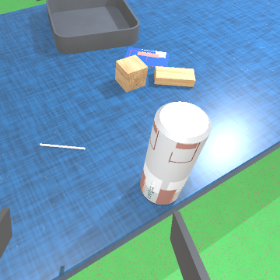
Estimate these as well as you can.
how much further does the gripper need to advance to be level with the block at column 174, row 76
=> Approximately 34 centimetres
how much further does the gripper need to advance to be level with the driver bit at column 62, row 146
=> Approximately 23 centimetres
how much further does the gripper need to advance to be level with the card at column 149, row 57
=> Approximately 42 centimetres
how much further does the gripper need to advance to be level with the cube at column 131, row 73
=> Approximately 31 centimetres
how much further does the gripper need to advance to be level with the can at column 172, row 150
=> Approximately 9 centimetres
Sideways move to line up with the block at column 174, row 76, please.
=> 13 centimetres right
